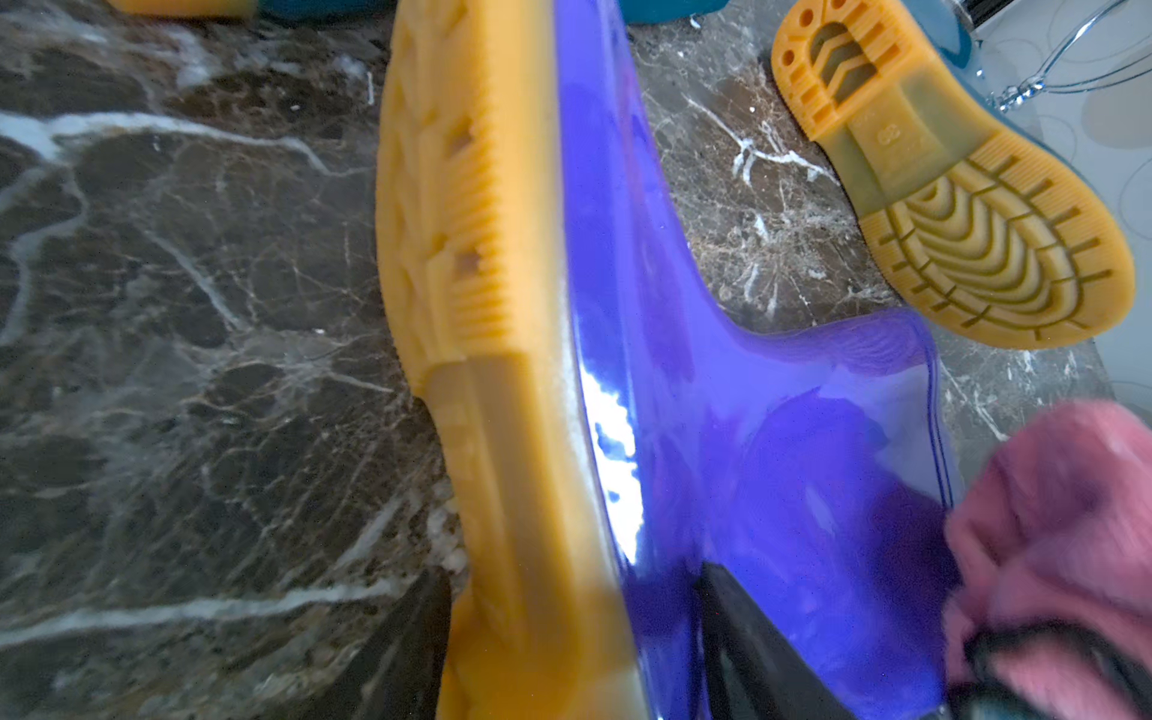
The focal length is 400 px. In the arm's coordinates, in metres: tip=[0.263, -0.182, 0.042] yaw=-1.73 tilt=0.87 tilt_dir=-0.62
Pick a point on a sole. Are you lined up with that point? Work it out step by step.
Sole: pixel (998, 243)
Spot straight below the gripper: (571, 587)
Offset right in the image ≈ 0.250 m
Offset up in the image ≈ 0.138 m
Image right, in the arm's axes = (cos(yaw), sin(yaw)) = (cos(-1.73), sin(-1.73)) = (-0.159, -0.987)
Image up, in the arm's axes = (-sin(yaw), cos(yaw)) = (0.987, -0.159)
Move = offset right * image right + offset up * image up = 0.250 * (-0.159, -0.987) + 0.138 * (0.987, -0.159) = (0.096, -0.269) m
Target = tip + move = (0.263, -0.182) + (0.096, -0.269) = (0.359, -0.451) m
Length of the move = sqrt(0.096^2 + (-0.269)^2) = 0.286 m
Lined up (within 0.02 m)? 0.286 >= 0.02, so no
